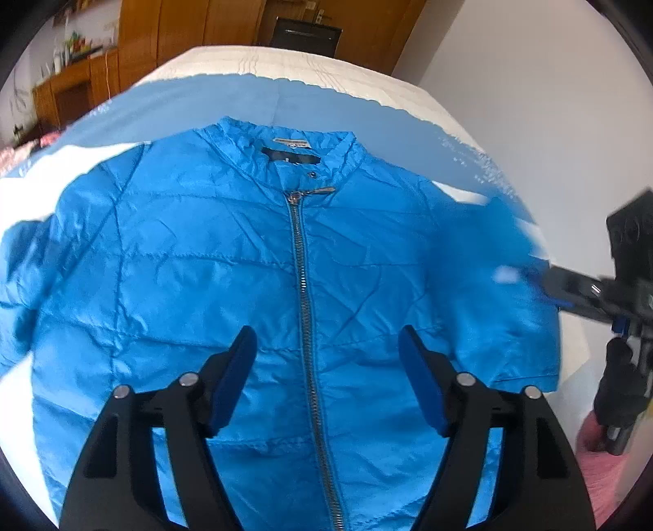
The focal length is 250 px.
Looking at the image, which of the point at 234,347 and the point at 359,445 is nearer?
the point at 234,347

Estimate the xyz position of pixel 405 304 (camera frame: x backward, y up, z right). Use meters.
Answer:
(-0.193, -0.029, 0.063)

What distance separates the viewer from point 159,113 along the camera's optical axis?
265 millimetres

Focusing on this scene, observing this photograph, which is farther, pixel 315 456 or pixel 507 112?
pixel 507 112

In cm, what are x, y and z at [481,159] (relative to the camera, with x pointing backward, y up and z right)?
(-52.6, 28.2, 40.5)

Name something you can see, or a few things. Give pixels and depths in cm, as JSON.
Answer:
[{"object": "blue padded jacket", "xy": [286, 286], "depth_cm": 17.3}, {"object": "bed", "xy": [294, 65], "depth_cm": 53.0}, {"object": "zipper", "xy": [304, 294], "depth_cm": 17.4}]

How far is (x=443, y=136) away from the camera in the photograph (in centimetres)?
51.0

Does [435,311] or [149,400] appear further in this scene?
[435,311]

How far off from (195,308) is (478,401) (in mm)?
156

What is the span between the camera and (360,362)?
15.7 cm

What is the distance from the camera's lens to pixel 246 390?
0.418 feet

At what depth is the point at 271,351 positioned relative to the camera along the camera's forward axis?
14.6cm

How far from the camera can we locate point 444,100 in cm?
133.1

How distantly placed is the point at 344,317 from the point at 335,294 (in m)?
0.02

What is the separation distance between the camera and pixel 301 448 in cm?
11.6

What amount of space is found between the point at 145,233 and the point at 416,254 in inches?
9.19

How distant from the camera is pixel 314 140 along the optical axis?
0.28 meters

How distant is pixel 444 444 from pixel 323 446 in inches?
3.39
